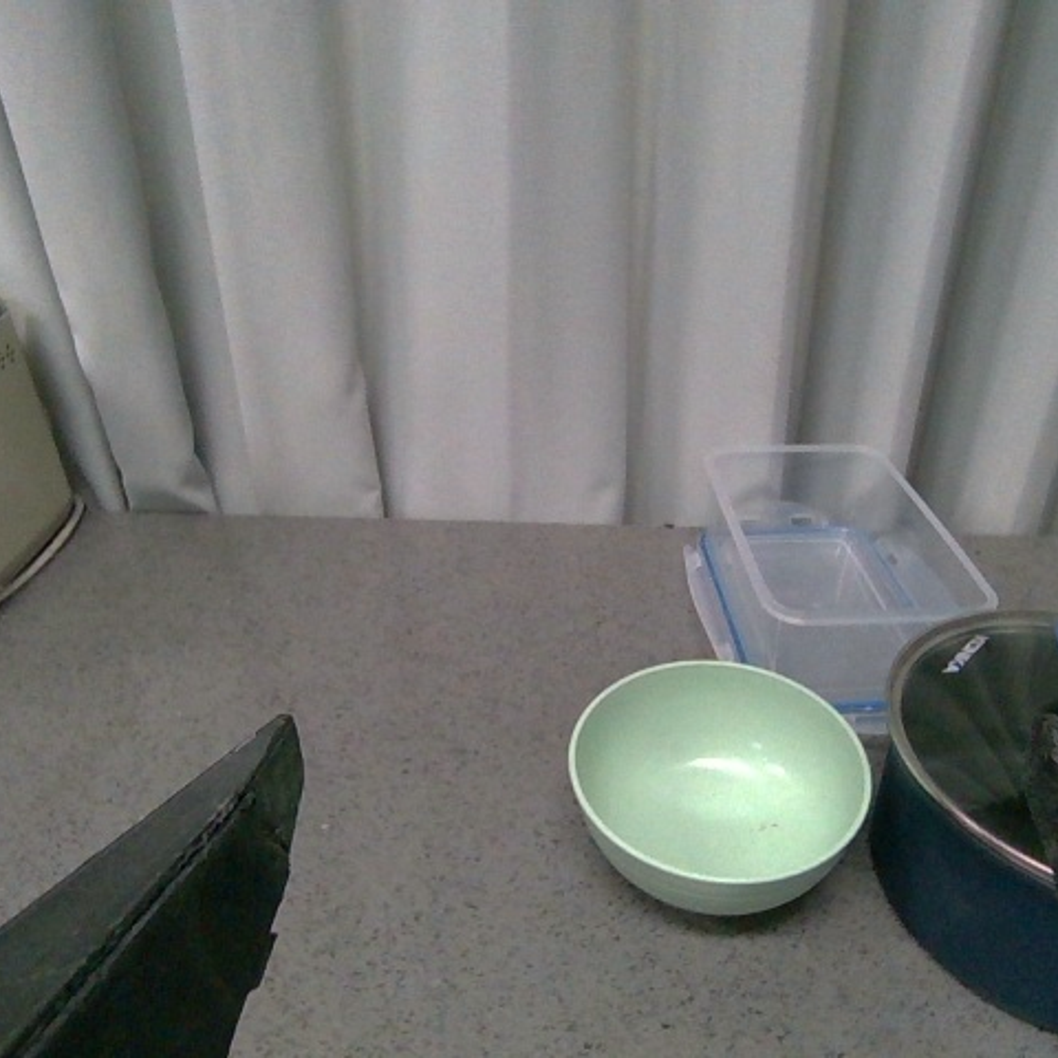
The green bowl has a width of 0.127 m.
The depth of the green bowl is 0.441 m.
